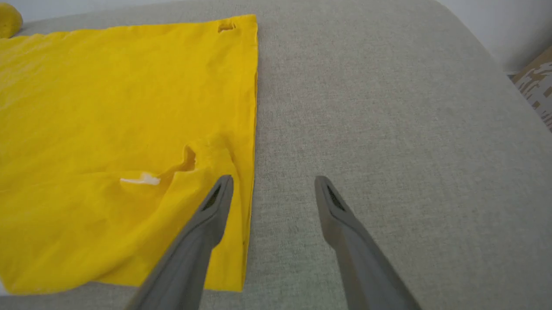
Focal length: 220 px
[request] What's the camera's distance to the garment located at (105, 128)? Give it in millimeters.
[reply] 165 mm
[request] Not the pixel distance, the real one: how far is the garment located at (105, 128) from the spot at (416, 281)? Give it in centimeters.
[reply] 24.6 cm
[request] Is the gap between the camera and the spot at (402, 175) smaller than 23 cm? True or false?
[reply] True
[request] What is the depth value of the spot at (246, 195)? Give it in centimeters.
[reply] 14.3 cm
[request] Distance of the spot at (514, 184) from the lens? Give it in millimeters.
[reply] 161 mm
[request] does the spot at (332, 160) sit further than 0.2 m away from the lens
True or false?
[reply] False
